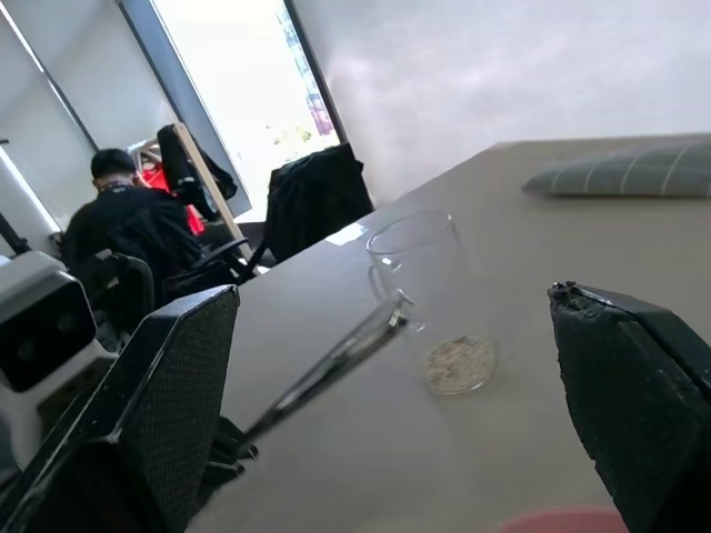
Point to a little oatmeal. x=458, y=364
